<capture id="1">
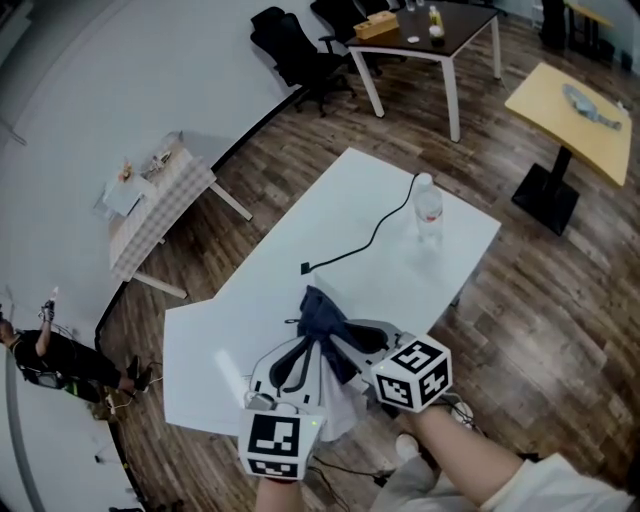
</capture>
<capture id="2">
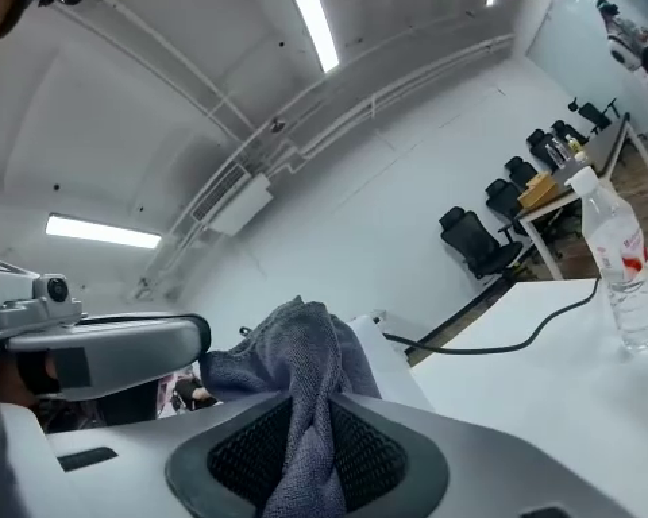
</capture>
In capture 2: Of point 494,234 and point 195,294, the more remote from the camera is point 195,294.
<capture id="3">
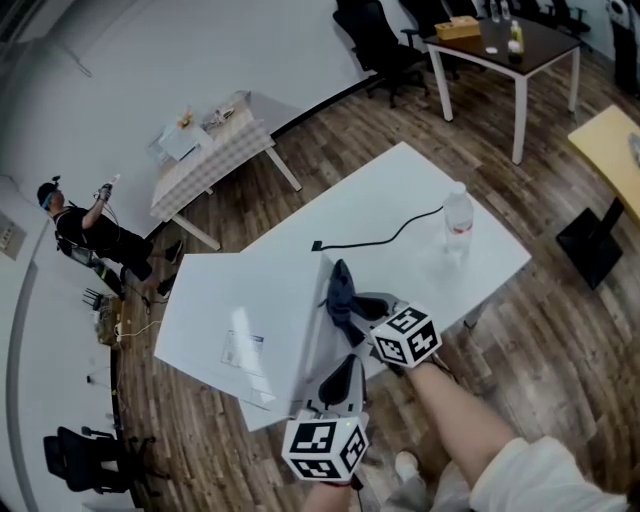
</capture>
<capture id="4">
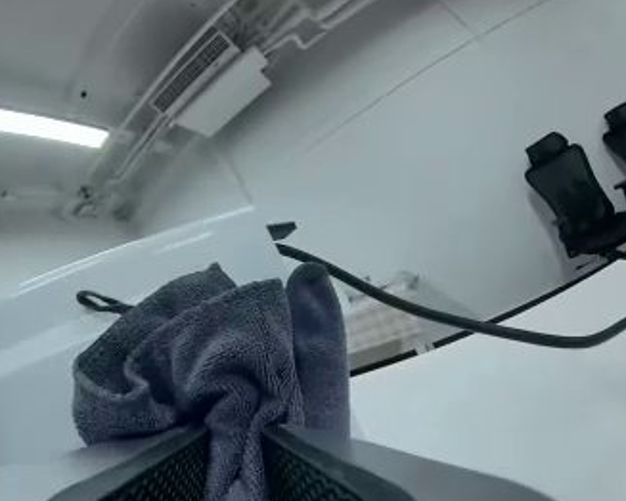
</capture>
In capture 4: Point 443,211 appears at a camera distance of 2.35 metres.
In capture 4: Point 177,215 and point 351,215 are 2.05 metres apart.
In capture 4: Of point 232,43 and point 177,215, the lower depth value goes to point 232,43.
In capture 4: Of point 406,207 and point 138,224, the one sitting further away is point 138,224.
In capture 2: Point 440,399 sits 0.34 metres from the camera.
